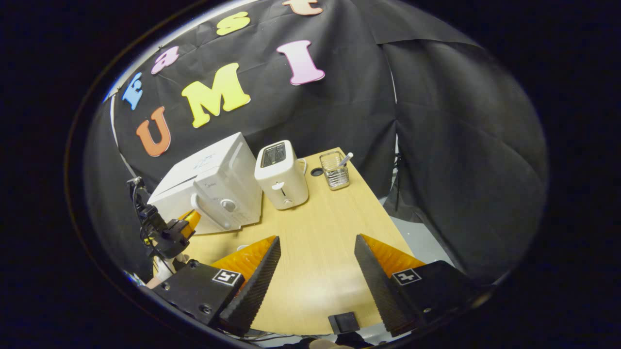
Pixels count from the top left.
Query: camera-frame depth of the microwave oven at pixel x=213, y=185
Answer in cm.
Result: The depth is 35 centimetres.
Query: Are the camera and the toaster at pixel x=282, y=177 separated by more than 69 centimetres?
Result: No.
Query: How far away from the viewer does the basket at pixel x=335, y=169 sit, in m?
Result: About 0.52 metres.
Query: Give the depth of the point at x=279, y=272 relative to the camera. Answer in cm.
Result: It's about 33 centimetres away.
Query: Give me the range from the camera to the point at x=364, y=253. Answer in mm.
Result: 110 millimetres.
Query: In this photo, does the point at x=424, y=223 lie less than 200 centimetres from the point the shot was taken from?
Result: Yes.
